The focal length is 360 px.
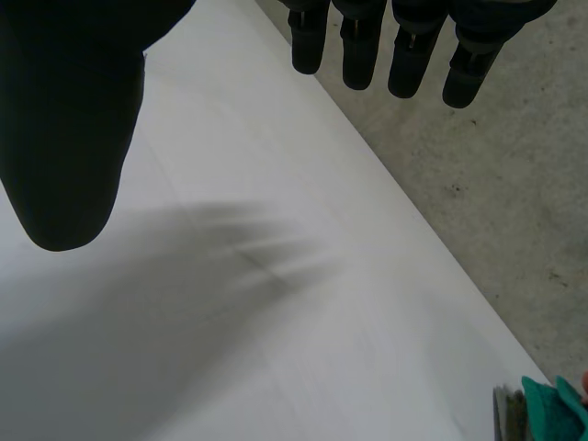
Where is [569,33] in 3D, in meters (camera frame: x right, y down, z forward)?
(0.422, -0.279, 0.544)

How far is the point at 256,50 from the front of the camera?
583 millimetres

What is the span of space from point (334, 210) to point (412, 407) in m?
0.20

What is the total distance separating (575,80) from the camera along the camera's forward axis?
1.782 feet

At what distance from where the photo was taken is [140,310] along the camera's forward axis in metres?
0.17

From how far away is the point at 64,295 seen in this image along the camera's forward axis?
5.77 inches

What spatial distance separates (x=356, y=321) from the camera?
28.3cm

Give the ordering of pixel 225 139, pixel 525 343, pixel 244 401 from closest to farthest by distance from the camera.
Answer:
1. pixel 244 401
2. pixel 225 139
3. pixel 525 343

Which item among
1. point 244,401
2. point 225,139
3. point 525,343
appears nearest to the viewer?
point 244,401

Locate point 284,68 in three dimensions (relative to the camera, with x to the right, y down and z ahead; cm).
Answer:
(-1.1, -26.3, 63.8)

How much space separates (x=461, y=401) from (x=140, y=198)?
1.042 feet

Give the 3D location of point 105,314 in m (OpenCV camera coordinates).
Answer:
(-0.079, 0.041, 0.153)

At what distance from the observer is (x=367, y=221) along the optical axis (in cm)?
43.4

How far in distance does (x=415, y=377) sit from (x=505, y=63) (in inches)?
21.59

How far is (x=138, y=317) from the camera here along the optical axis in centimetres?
16.3

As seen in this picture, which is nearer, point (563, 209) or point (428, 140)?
point (563, 209)

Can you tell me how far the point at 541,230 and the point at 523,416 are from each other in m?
0.34

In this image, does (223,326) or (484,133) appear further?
(484,133)

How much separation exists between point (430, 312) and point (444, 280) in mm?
129

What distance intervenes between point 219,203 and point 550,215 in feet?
1.83

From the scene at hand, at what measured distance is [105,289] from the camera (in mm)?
160

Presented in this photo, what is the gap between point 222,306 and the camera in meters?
0.20
